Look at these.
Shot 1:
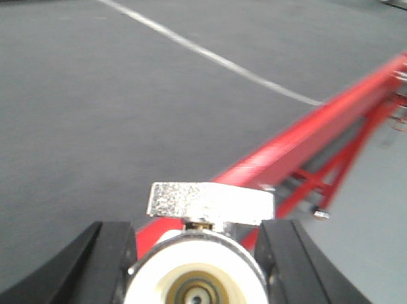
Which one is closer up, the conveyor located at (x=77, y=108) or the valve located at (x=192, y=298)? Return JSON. {"value": "valve"}
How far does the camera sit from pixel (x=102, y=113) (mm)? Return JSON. {"value_mm": 607}
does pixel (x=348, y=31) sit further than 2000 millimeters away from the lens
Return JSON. {"value": false}
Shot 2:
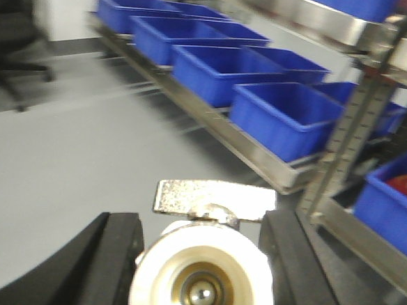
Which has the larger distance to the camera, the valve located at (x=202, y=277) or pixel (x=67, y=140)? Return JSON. {"value": "pixel (x=67, y=140)"}
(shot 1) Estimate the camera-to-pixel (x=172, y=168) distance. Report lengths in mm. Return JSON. {"value_mm": 520}
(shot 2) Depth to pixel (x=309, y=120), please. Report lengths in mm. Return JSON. {"value_mm": 1661}
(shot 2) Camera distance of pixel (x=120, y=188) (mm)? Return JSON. {"value_mm": 1509}
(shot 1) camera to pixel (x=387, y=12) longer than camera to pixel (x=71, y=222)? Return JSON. {"value": true}
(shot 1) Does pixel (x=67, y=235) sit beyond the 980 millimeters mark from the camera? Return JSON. {"value": false}
